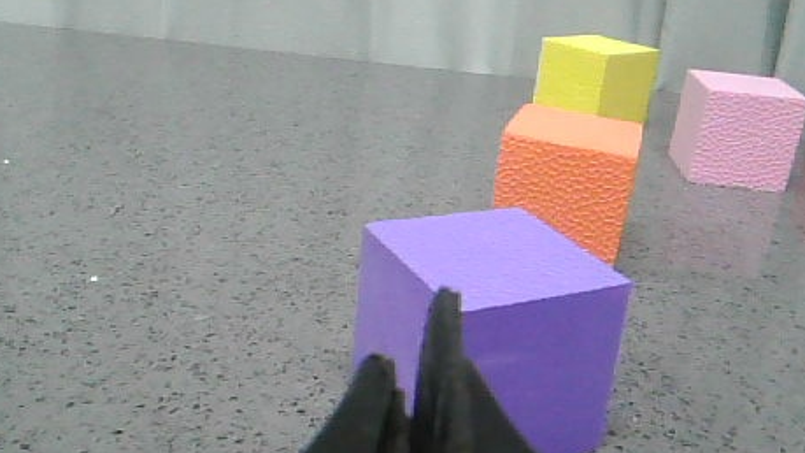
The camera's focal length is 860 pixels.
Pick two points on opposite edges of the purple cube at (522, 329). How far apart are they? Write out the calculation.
Actual size ≈ 8.6 cm
Opposite edges: (363, 245), (612, 377)
Size in the image = sqrt((612 - 363)^2 + (377 - 245)^2) = 282 px
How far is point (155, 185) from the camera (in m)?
0.44
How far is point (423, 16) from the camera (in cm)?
76.1
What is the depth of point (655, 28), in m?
0.77
